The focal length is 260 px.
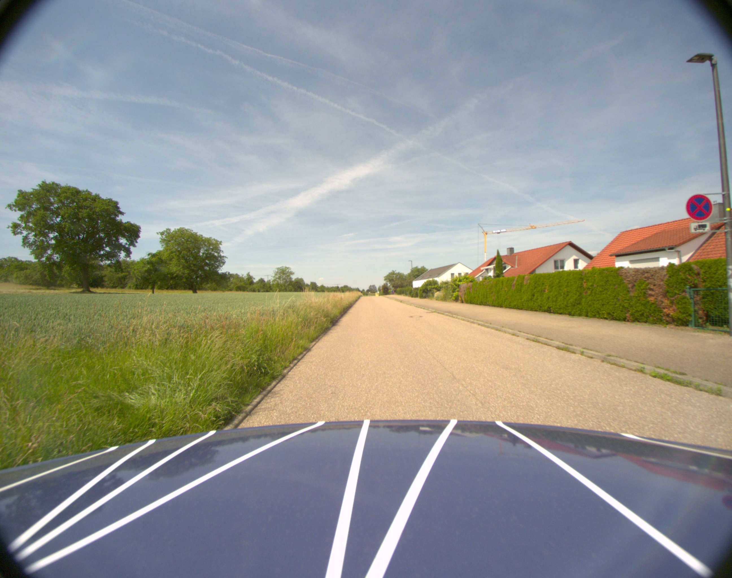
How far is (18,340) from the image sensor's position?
177 inches

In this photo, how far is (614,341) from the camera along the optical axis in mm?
6443

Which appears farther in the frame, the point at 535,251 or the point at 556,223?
the point at 556,223

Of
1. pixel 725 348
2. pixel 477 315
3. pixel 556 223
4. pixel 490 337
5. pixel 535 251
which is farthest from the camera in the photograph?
pixel 556 223

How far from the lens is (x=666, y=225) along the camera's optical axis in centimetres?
2073

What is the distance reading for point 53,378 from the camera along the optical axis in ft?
10.9

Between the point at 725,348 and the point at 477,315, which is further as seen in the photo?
the point at 477,315

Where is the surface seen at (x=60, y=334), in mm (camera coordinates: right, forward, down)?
(-5812, 4859, 803)

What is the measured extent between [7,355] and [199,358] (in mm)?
3211

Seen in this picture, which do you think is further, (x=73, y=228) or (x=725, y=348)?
(x=73, y=228)

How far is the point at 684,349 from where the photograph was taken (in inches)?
212

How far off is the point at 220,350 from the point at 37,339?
3.43 m

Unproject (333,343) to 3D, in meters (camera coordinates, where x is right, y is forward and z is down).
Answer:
(-1.09, 8.26, 1.66)

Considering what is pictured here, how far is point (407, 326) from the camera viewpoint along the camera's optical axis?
38.1 ft

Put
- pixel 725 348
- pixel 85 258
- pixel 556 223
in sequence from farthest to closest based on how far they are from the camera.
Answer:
pixel 556 223 > pixel 85 258 > pixel 725 348

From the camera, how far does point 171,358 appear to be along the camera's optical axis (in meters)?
3.94

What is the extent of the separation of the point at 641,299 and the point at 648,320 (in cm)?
61

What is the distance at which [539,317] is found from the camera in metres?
11.2

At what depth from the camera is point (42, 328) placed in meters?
5.46

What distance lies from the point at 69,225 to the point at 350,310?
54806mm

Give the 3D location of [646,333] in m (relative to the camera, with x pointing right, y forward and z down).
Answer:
(7.60, 6.99, 1.13)

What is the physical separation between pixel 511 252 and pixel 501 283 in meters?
25.8

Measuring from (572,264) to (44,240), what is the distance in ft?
282
